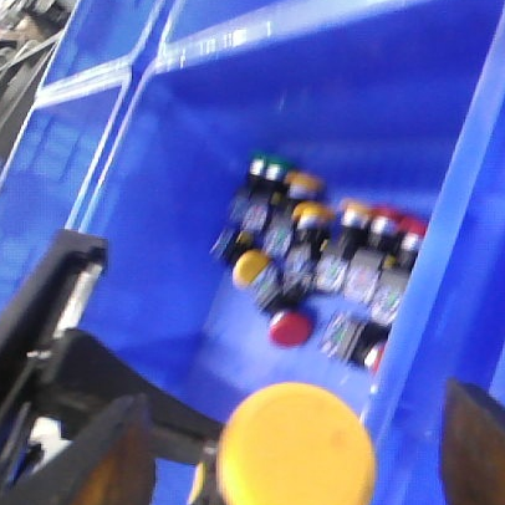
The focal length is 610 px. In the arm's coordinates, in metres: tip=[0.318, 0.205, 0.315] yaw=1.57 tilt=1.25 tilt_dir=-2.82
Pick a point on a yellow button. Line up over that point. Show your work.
Yellow button: at (296, 458)
Where the gripper would land: (295, 434)
Error right in the picture ≈ -0.001 m
Error up in the picture ≈ -0.004 m
Picture right, in the arm's axes = (cos(yaw), sin(yaw)) = (cos(1.57), sin(1.57)) = (0.001, 1.000)
Picture up, in the arm's axes = (-sin(yaw), cos(yaw)) = (-1.000, 0.001)
Move = error right × picture right + error up × picture up = -0.001 × (0.001, 1.000) + (-0.004) × (-1.000, 0.001) = (0.004, -0.001) m
Goal = tip + move = (0.318, 0.205) + (0.004, -0.001) = (0.322, 0.204) m
Length of the move = √(0.004² + (-0.001)²) = 0.004 m
Lined up before moving (within 0.02 m)? 0.004 < 0.02, so yes
